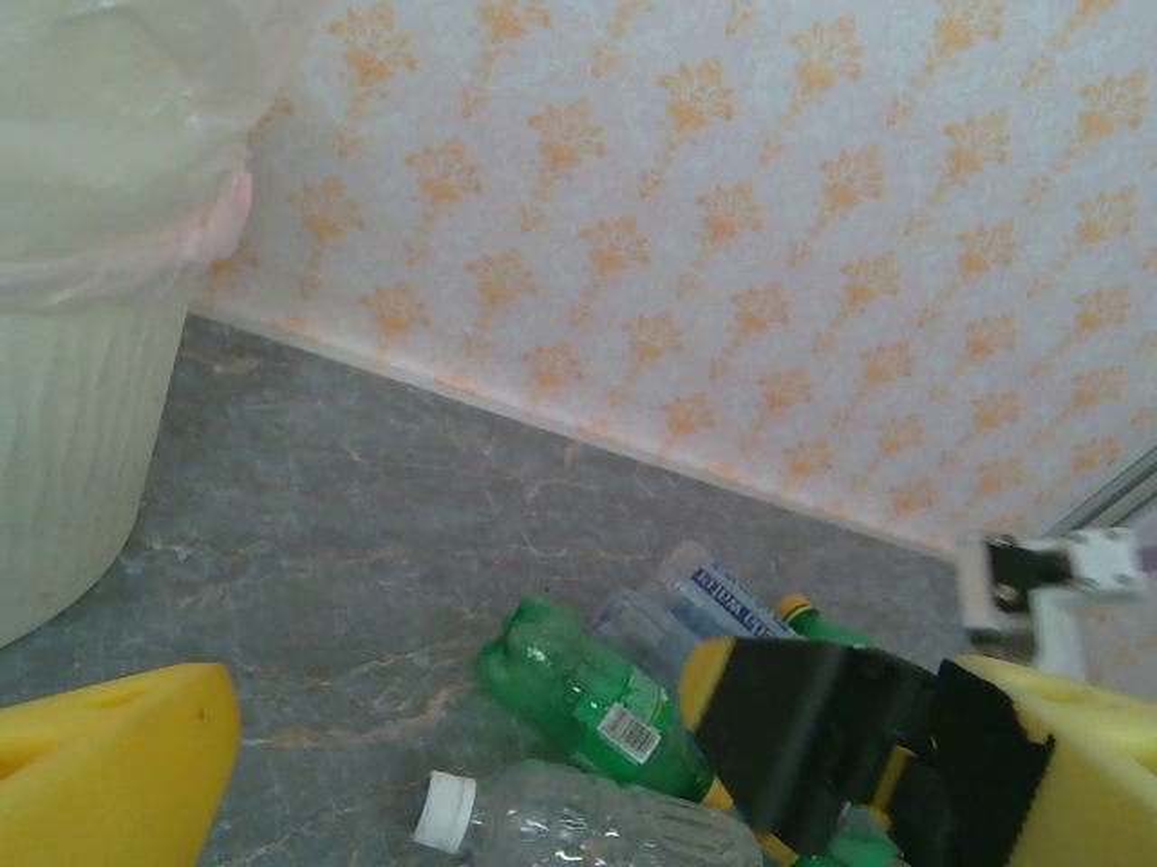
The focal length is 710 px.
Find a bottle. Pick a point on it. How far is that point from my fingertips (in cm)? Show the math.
Where the fingertips would meet: pixel (578, 698), depth ≈ 9.4 cm
Bottle: pixel (597, 822), depth ≈ 31.8 cm
Forward = object depth - fingertip depth = 31.8 - 9.4 = 22.4 cm
Right of the fingertips ≈ 1.1 cm
Down from the fingertips ≈ 14.0 cm
Total distance = √(forward² + right² + down²) = √(22.4² + 1.1² + 14.0²) = 26.4 cm
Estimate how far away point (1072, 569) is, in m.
0.223
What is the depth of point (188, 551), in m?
0.391
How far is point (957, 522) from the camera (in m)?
0.800
